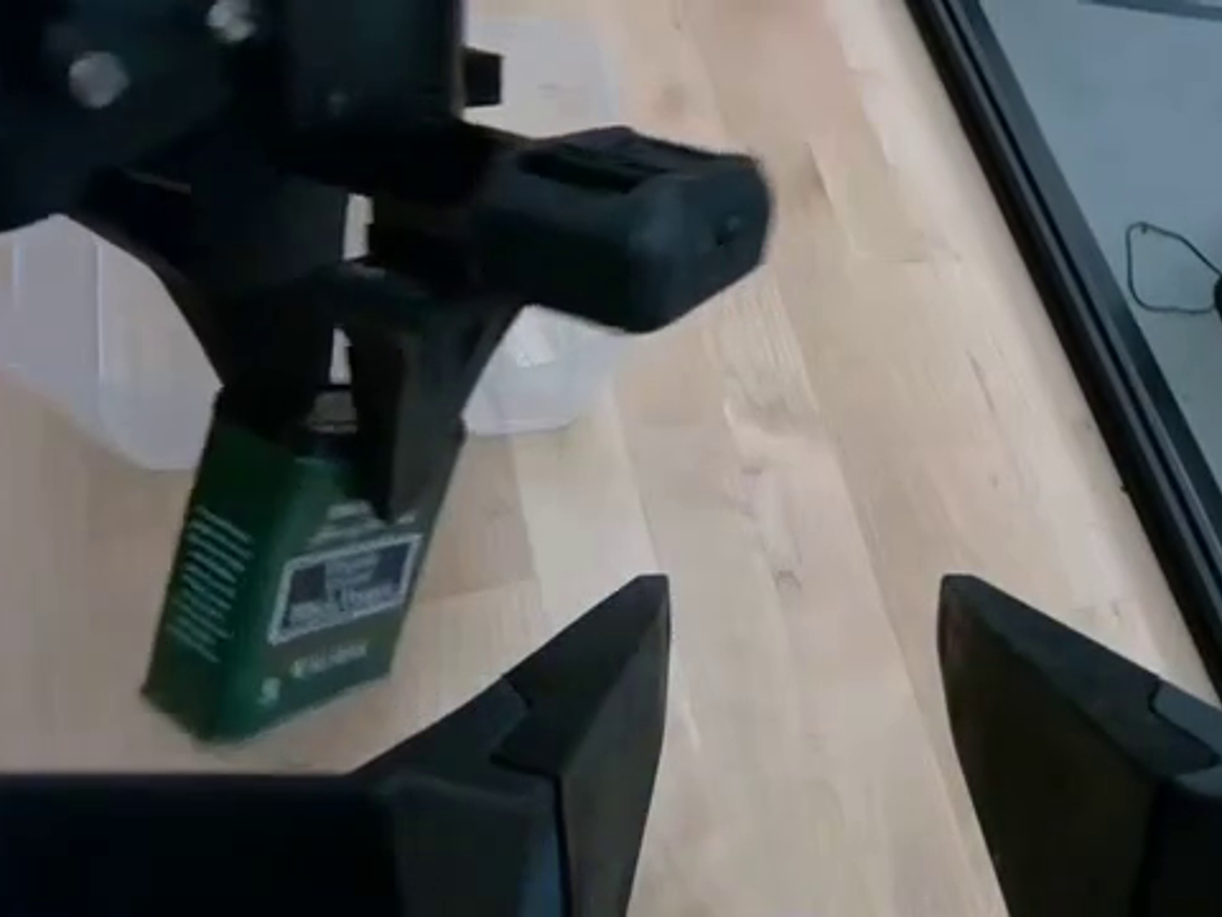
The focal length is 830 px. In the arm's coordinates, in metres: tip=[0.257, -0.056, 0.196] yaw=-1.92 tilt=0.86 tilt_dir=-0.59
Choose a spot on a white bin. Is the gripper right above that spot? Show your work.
White bin: at (62, 317)
Where the gripper would land: (597, 774)
Gap right in the picture ≈ -0.206 m
Gap up in the picture ≈ 0.147 m
Picture right, in the arm's axes = (cos(yaw), sin(yaw)) = (cos(-1.92), sin(-1.92)) = (-0.342, -0.940)
Picture up, in the arm's axes = (-sin(yaw), cos(yaw)) = (0.940, -0.342)
Move = gap right × picture right + gap up × picture up = -0.206 × (-0.342, -0.940) + 0.147 × (0.940, -0.342) = (0.209, 0.143) m
New position = tip + move = (0.257, -0.056) + (0.209, 0.143) = (0.466, 0.087) m
Length of the move = √(0.209² + 0.143²) = 0.253 m
Lined up (within 0.02 m)? 0.253 ≥ 0.02, so no
